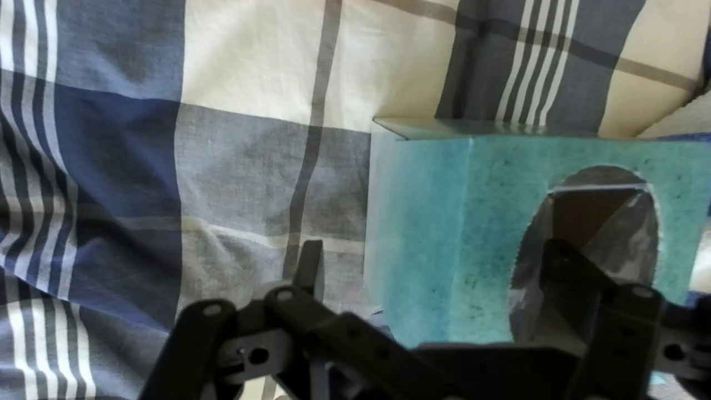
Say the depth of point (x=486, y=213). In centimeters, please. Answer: About 14.0 cm
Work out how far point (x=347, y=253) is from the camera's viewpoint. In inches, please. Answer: About 11.2 in
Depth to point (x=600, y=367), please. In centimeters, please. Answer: About 7.8 cm
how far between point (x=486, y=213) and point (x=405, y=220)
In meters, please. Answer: About 0.049 m
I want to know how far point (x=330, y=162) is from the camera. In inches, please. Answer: About 10.1 in
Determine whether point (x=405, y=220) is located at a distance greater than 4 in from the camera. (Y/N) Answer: Y
